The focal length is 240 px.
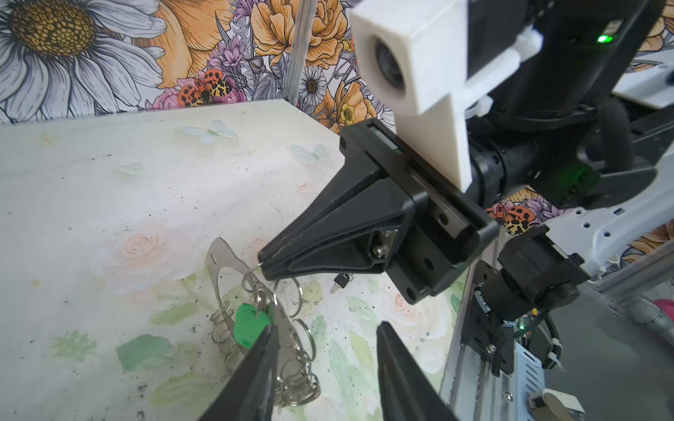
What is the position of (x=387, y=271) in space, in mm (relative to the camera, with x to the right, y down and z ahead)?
(38, 42, 159)

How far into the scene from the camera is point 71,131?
41.2 centimetres

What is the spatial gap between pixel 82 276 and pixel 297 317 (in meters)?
0.242

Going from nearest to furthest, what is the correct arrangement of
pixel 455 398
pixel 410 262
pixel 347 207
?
pixel 347 207
pixel 410 262
pixel 455 398

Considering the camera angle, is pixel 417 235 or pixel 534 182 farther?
pixel 534 182

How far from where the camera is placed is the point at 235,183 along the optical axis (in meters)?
0.443

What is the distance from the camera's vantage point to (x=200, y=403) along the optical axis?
0.216 metres

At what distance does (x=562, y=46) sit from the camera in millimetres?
113

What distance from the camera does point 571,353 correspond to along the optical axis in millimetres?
389

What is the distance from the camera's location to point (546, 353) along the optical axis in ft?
1.225

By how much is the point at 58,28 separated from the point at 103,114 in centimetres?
14.6

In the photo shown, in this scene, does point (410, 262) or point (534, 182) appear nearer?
point (410, 262)

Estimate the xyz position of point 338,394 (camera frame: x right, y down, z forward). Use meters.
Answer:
(0.009, 0.191, 0.252)

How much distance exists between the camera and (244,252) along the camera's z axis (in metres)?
0.343

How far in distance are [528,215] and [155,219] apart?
2.617ft

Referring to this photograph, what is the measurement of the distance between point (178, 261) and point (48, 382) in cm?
13.4

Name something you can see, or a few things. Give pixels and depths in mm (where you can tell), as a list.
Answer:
- table (109, 182): 361 mm
- key ring (300, 298)
- small dark key (341, 280)

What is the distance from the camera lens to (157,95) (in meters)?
0.561
